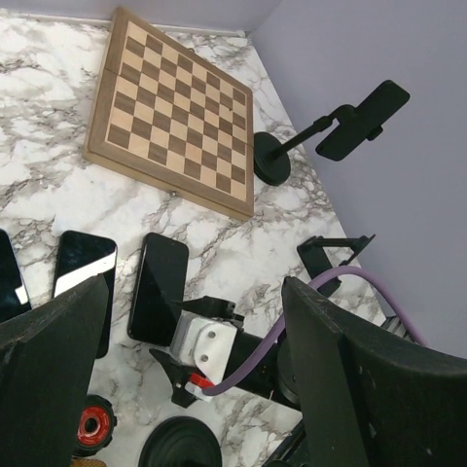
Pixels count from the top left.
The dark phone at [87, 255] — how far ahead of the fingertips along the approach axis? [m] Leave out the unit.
0.199
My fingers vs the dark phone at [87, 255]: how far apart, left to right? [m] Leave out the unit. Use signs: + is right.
-0.142
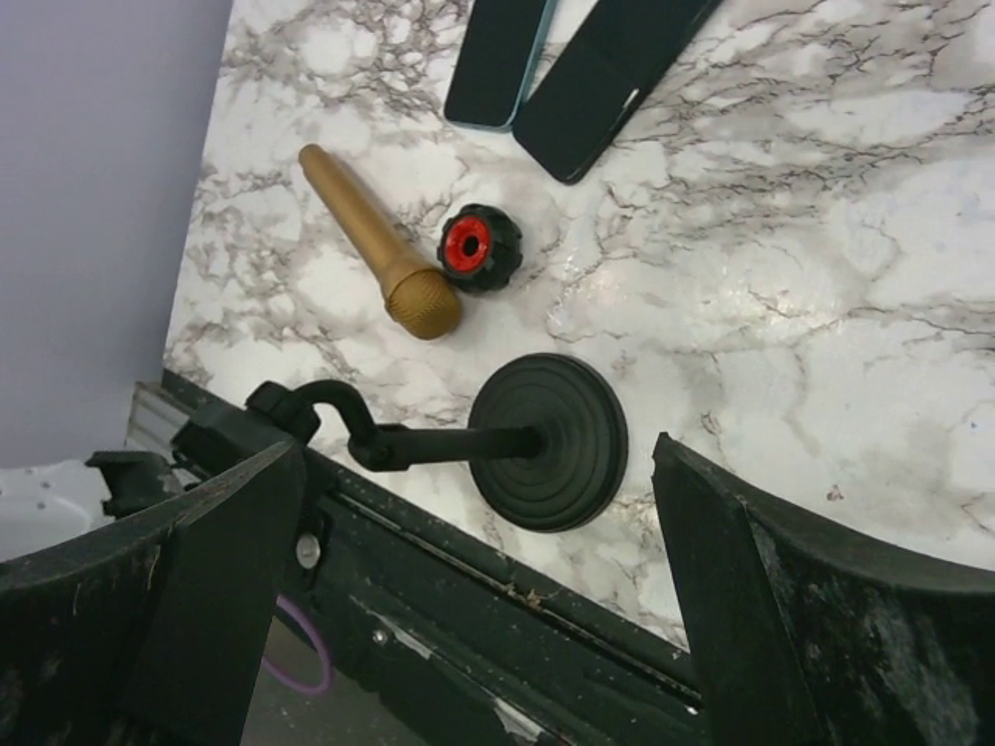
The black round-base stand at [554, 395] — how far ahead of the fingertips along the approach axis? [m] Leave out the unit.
0.150
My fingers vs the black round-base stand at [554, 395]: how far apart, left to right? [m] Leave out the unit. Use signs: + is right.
+0.039
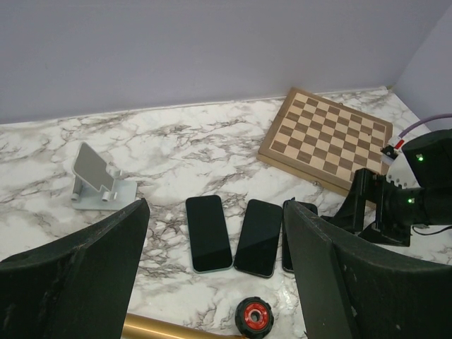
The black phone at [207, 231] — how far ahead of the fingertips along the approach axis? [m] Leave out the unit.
0.161
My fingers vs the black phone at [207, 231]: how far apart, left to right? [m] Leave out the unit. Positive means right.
-0.030
